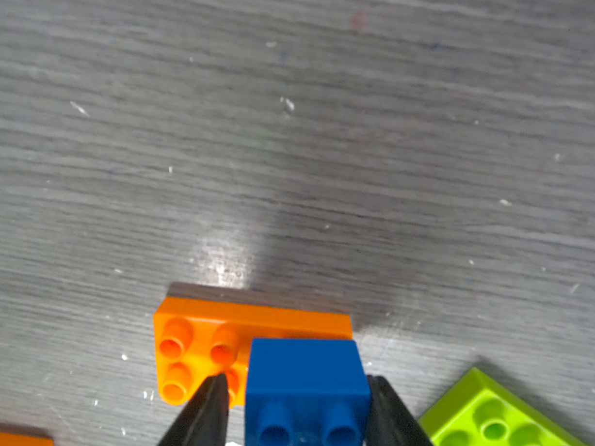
To get my fingers lined up with the green brick at [500, 444], which way and how far do I move sideways in mm? Reply in plain English. Answer: About 64 millimeters right.
Along the approach direction, how far must the gripper still advance to reach the orange brick at [203, 333] in mm? Reply in plain English. Answer: Something like 13 millimeters.
In image terms, is the orange brick at [203, 333] left of the end effector? (yes/no) Answer: Yes.
Up or down from the gripper's aim in the wrist cam: how far to the orange brick at [203, 333] in mm? Reply in plain English. Answer: 7 millimeters up in the tool frame.
What depth does the camera see the blue brick at [306, 410] at in mm? Reply in plain English. Answer: Roughly 84 millimeters.
